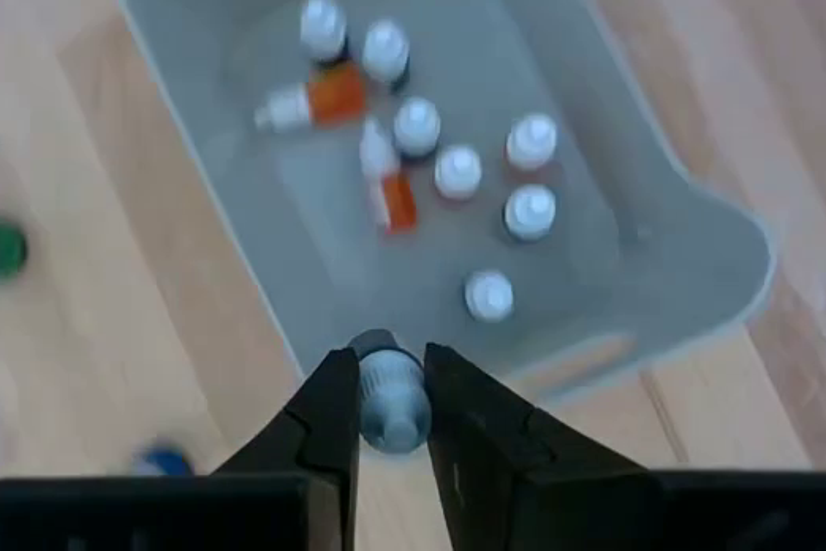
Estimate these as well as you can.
<question>In this picture, how far from the camera is the white cap at 532,140?</question>
<answer>About 20.6 cm from the camera.</answer>
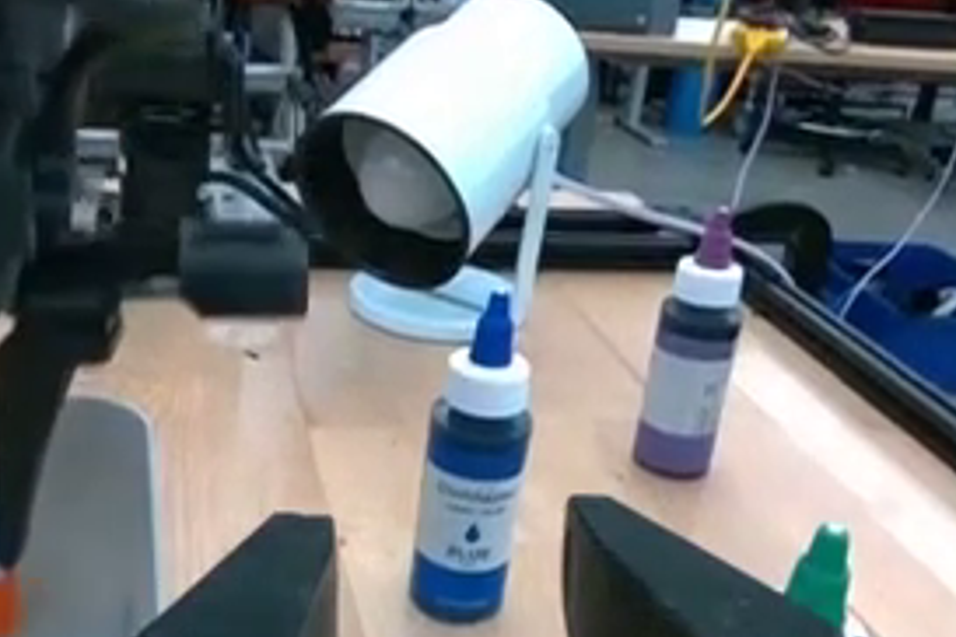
<question>In this picture, how far from the camera is the purple bottle at 698,334?</question>
<answer>About 45.5 cm from the camera.</answer>
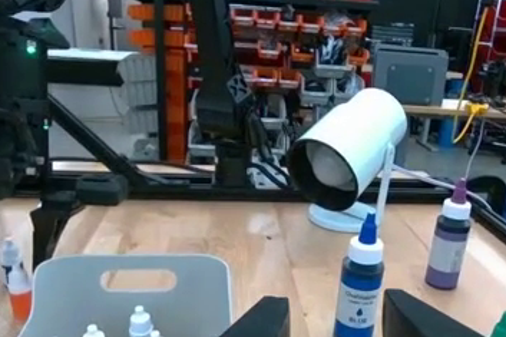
<question>In this picture, how far from the camera is the white lamp at 339,155?</question>
<answer>About 51.7 cm from the camera.</answer>
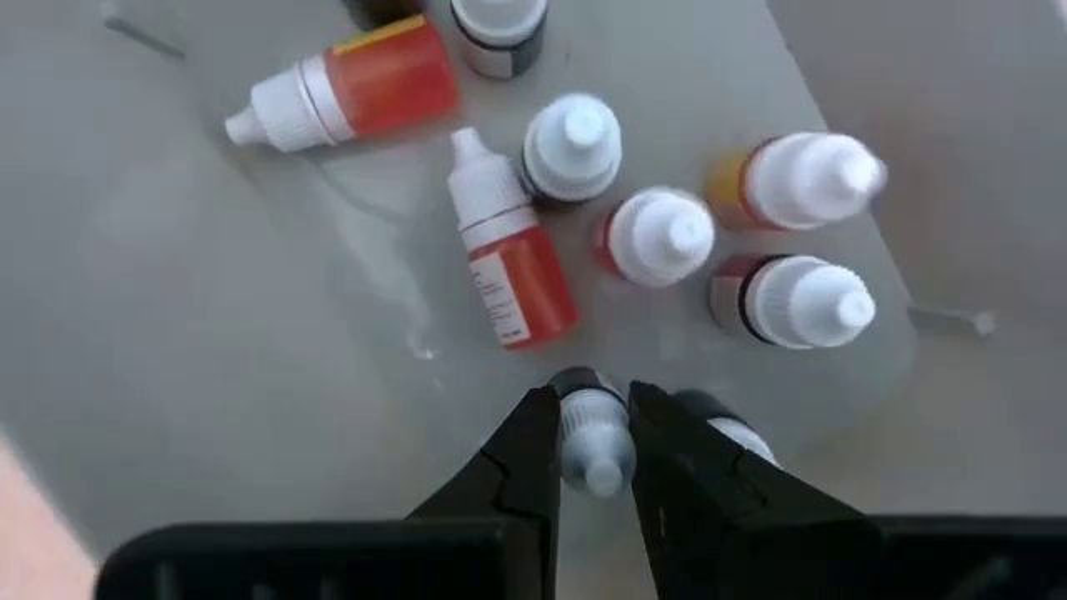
<question>In this picture, how far from the camera is the white cap at 661,235?</question>
<answer>About 10.5 cm from the camera.</answer>
